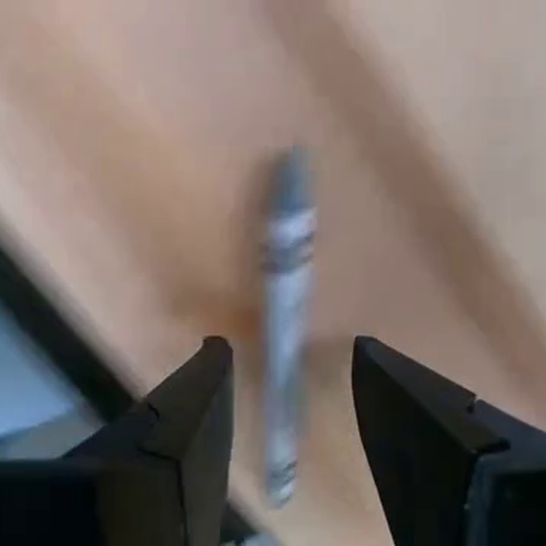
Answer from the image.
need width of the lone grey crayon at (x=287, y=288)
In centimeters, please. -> I'd put it at 1.0 centimeters.
